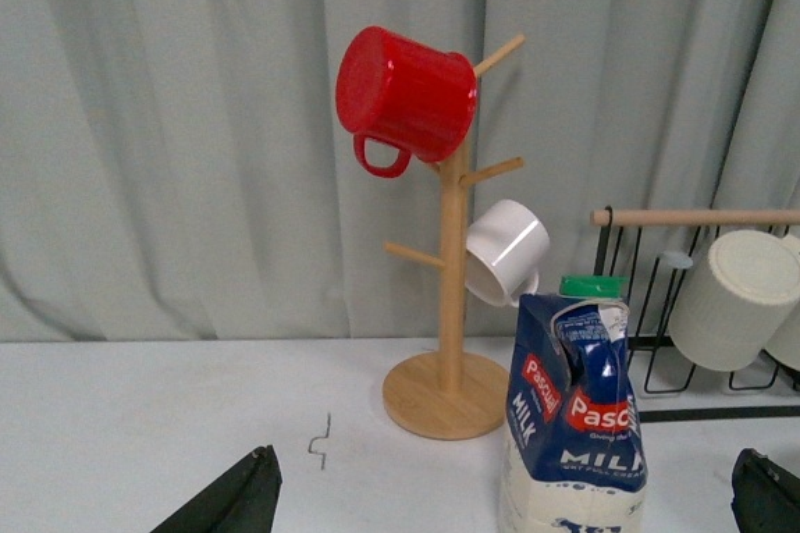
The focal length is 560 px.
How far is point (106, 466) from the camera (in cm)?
44.6
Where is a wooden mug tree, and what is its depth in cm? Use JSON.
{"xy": [450, 285], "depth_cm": 45.1}
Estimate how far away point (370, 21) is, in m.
0.420
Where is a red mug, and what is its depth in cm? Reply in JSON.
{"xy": [404, 93], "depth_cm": 33.3}
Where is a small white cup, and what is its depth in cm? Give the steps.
Position in the image: (504, 251)
Opposite edges: (489, 304), (519, 203)
Span in pixels = √((519 − 489)² + (304 − 203)²) = 105 px
True span ≈ 9.1 cm
Depth = focal length × true span / span in pixels = 560 × 9.1 / 105 = 48.5 cm
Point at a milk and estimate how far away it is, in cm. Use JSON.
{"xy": [575, 454], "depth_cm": 27.1}
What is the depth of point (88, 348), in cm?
59.5
